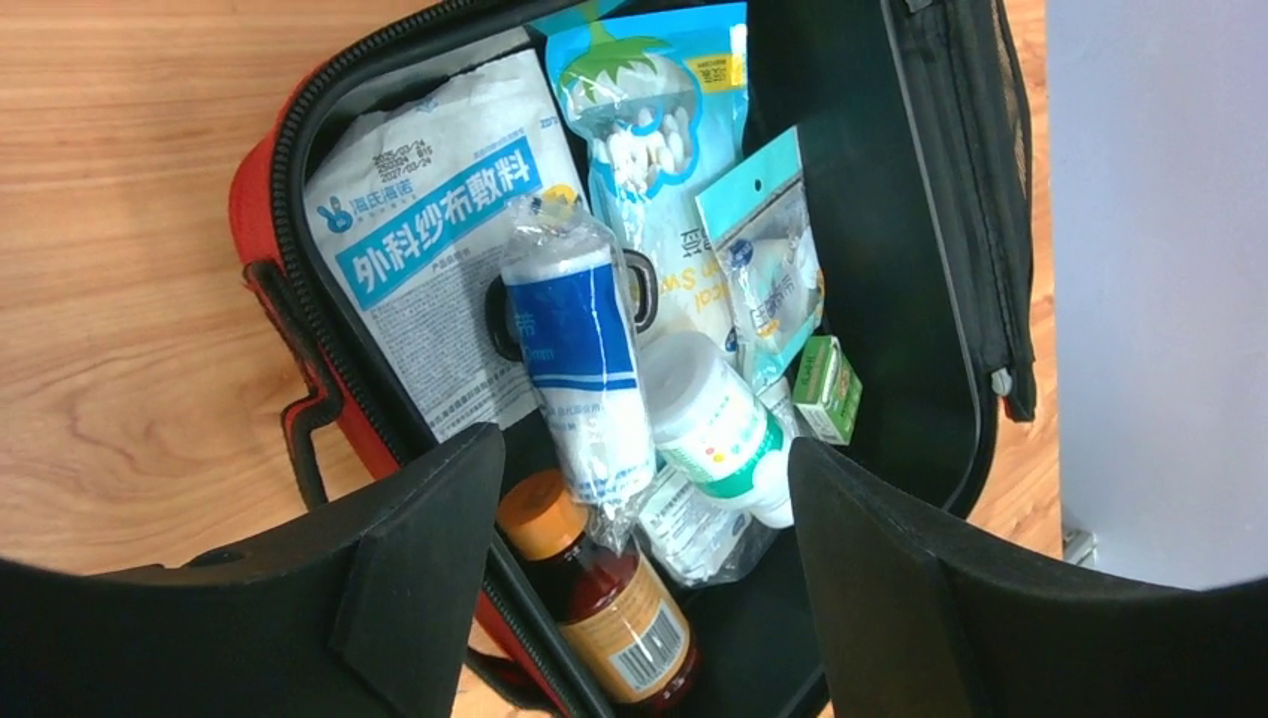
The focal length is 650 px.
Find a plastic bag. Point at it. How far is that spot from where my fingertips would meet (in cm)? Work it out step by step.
Where the fingertips would meet: at (642, 446), depth ~ 14.9 cm
Plastic bag: at (751, 202), depth ~ 26.4 cm
Forward = object depth - fingertip depth = 26.4 - 14.9 = 11.5 cm
Right of the fingertips ~ 4.4 cm
Down from the fingertips ~ -8.5 cm
Straight-line distance = sqrt(forward**2 + right**2 + down**2) = sqrt(11.5**2 + 4.4**2 + (-8.5)**2) = 15.0 cm
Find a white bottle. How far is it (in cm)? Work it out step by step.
Pixel: (719, 434)
Edges: (680, 468), (759, 401)
Size in the image = sqrt((759 - 680)**2 + (468 - 401)**2) = 104 px
Real size ~ 3.8 cm
Depth = focal length * real size / size in the image = 650 * 3.8 / 104 = 23.8 cm
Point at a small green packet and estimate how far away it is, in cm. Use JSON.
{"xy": [830, 388], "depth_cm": 29.2}
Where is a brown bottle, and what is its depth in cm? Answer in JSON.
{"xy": [613, 609], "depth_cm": 22.2}
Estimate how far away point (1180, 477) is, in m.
0.546
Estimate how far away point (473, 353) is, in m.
0.211
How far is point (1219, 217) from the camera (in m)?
0.468
